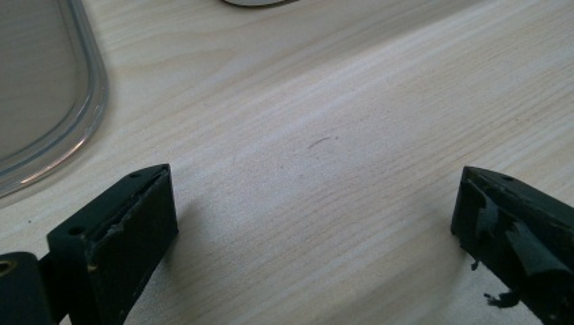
At what distance from the camera does the spot at x=485, y=306 appear (centimeters)? Round it. Return JSON.
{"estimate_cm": 9}
At what distance from the camera does the spot at x=187, y=34 appear (centimeters)? Round it. Return JSON.
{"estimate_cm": 14}
At what distance from the camera does the spot at x=385, y=302 appear (centimeters)? Round it. Return JSON.
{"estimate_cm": 9}
At what distance from the camera does the spot at x=301, y=233 appear (centimeters)? Round it. Return JSON.
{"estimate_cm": 10}
